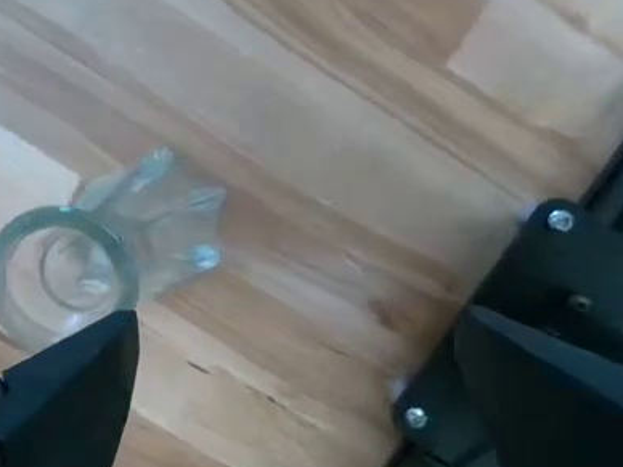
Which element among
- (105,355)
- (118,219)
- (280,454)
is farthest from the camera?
(280,454)

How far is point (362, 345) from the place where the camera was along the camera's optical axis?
26.1 cm

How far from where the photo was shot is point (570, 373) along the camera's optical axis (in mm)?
79

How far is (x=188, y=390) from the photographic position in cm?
25.5

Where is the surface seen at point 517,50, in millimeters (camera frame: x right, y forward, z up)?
(92, 247, 82)

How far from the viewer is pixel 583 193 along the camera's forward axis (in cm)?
26.1

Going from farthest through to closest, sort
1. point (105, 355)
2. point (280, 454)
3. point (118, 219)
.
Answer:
point (280, 454), point (118, 219), point (105, 355)

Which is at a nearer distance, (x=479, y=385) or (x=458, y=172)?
(x=479, y=385)

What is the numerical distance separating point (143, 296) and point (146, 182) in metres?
0.055

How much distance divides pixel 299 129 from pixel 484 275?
113 mm

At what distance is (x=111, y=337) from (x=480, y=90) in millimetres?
214

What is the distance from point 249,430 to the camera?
26.1cm

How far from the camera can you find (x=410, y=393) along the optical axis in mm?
242

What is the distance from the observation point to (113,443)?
8.8 centimetres

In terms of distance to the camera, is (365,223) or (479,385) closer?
(479,385)

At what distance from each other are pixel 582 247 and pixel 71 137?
0.760 ft

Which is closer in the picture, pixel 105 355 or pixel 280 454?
pixel 105 355

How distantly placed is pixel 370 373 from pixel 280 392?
0.046 m

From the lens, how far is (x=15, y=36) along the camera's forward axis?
22.2 cm

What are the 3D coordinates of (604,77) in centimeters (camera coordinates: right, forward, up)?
(13.2, 25.3, 7.1)

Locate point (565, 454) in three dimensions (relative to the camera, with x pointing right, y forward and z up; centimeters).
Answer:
(3.6, 7.9, -3.2)

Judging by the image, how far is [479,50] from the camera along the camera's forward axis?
9.66 inches

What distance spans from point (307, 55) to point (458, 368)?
0.513 ft
